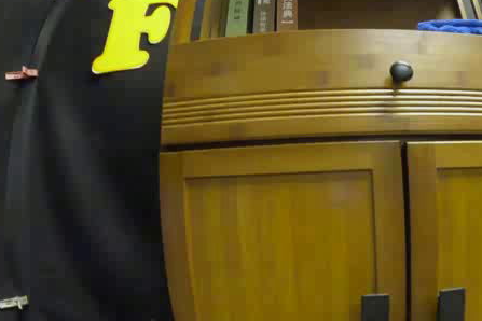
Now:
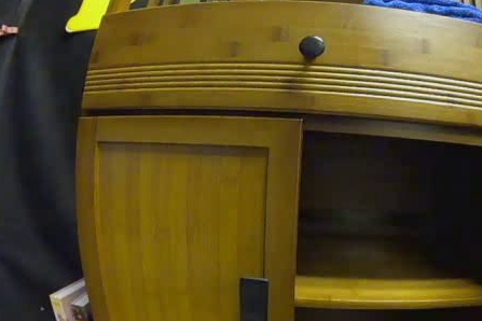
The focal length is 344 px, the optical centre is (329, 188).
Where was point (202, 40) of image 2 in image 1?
[286, 70]
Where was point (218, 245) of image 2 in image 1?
[329, 269]
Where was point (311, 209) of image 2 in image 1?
hidden
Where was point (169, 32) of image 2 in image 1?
[252, 62]
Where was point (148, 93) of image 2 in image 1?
[238, 123]
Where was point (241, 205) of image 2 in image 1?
[349, 227]
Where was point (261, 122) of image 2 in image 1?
[361, 146]
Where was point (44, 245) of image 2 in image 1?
[90, 295]
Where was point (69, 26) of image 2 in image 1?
[95, 67]
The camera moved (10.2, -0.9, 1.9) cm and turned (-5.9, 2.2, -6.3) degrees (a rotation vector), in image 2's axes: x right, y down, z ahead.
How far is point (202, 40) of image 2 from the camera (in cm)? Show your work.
In image 1: (286, 70)
Lens distortion: too large to triangulate
Depth by eye ≈ 34.6 cm
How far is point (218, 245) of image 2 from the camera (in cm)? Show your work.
In image 1: (329, 269)
Lens distortion: too large to triangulate
Depth by eye ≈ 37.3 cm
